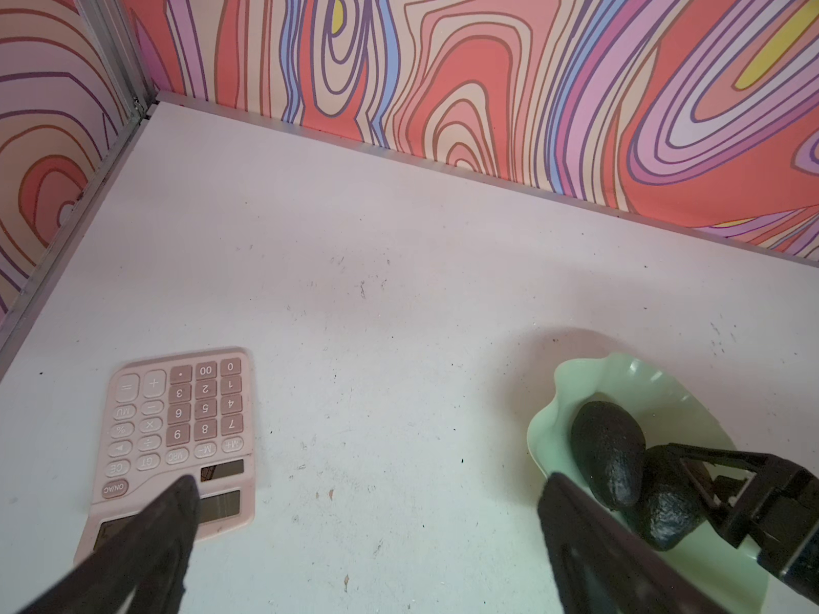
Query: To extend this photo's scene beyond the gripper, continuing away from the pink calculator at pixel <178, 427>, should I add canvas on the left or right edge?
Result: right
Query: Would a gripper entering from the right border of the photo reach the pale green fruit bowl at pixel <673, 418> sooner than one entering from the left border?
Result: yes
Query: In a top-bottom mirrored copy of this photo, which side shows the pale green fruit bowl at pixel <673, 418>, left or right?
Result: right
